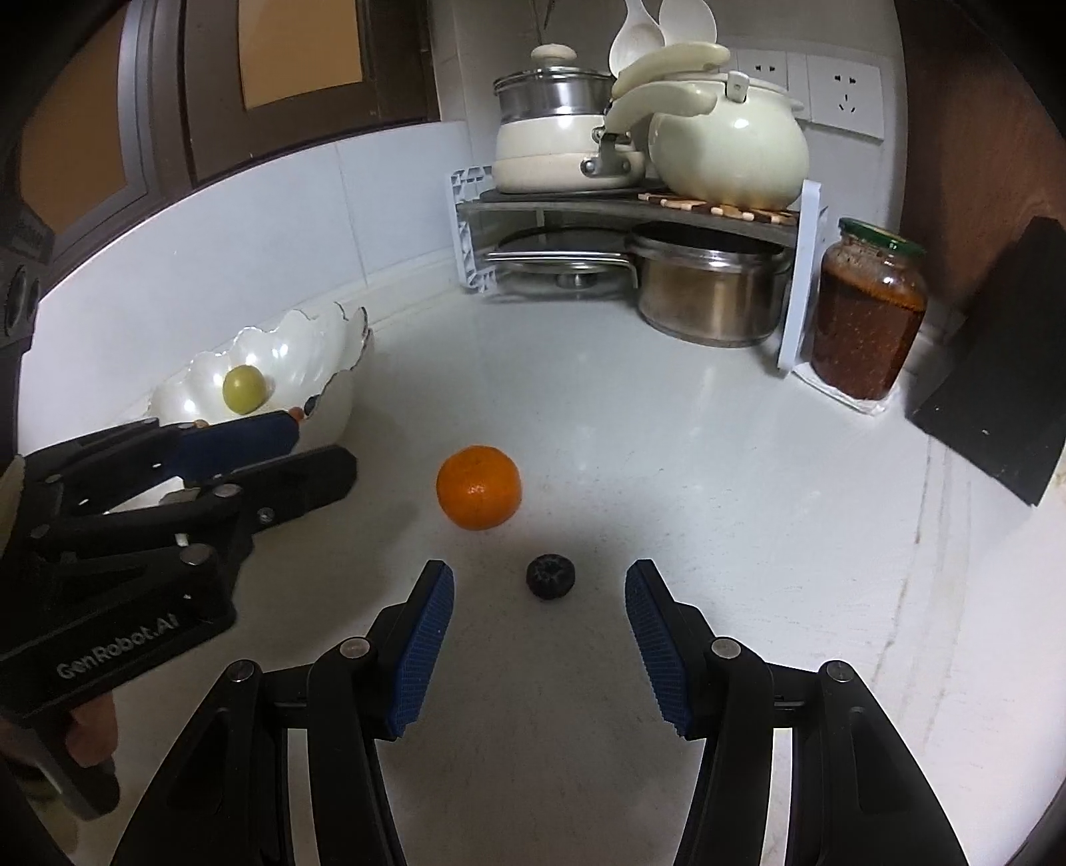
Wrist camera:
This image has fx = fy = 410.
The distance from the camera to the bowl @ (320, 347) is 13.4 in.
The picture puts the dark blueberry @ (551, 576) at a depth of 6.9 in.
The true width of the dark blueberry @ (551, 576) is 0.9 in.
